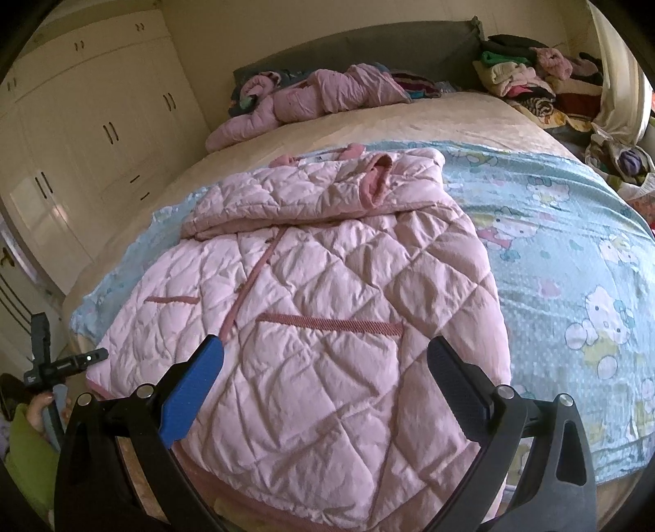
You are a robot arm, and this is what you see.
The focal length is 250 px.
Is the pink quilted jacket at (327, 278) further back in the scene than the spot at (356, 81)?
No.

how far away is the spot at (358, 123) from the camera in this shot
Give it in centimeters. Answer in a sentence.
The camera is separated from the spot at (358, 123) by 88.5 cm.

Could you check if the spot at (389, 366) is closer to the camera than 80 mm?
No.

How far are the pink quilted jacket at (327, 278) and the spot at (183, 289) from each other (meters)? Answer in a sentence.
The spot at (183, 289) lies at a distance from the pink quilted jacket at (327, 278) of about 0.216 m.

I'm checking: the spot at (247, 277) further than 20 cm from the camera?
Yes.

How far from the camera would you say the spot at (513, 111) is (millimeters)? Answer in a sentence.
From the viewpoint of this photo, the spot at (513, 111) is 720 mm away.

